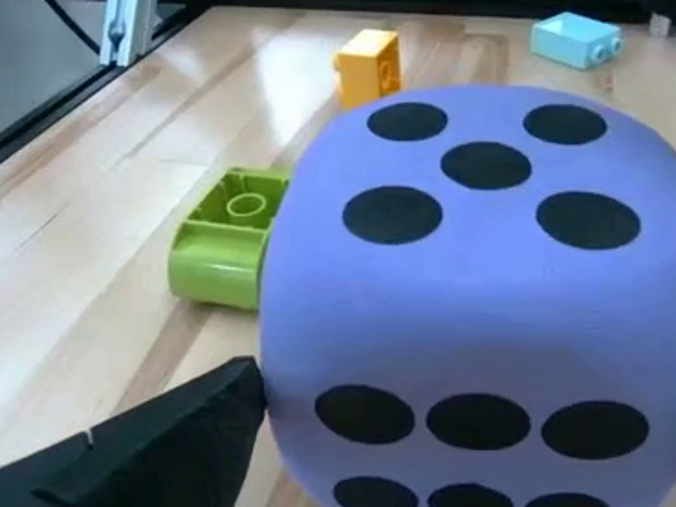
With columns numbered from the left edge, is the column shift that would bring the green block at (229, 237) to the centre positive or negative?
positive

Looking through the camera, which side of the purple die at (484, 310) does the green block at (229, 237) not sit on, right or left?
right

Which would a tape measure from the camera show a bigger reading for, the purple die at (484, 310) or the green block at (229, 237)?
the green block

